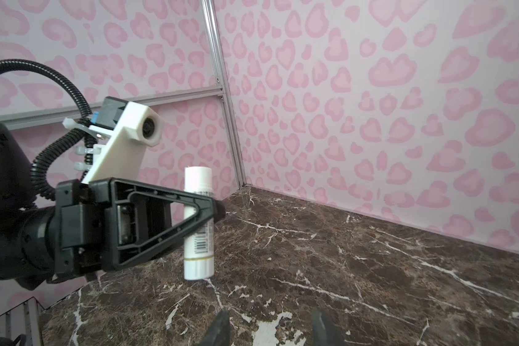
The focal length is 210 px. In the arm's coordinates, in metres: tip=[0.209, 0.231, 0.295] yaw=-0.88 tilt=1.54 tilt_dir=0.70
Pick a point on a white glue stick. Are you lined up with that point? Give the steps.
White glue stick: pixel (199, 268)
Spot straight below the gripper: below the picture
Gap right in the picture ≈ -0.063 m
Gap up in the picture ≈ 0.061 m
Picture right, in the arm's axes = (cos(yaw), sin(yaw)) = (cos(-0.88), sin(-0.88)) = (0.637, -0.771)
Picture up, in the arm's axes = (-sin(yaw), cos(yaw)) = (0.771, 0.637)
Move = gap right × picture right + gap up × picture up = -0.063 × (0.637, -0.771) + 0.061 × (0.771, 0.637) = (0.007, 0.087) m
Goal = tip + move = (0.209, 0.231) + (0.007, 0.087) = (0.216, 0.318) m
Length of the move = √(0.007² + 0.087²) = 0.087 m
Lined up (within 0.02 m)? 0.087 ≥ 0.02, so no
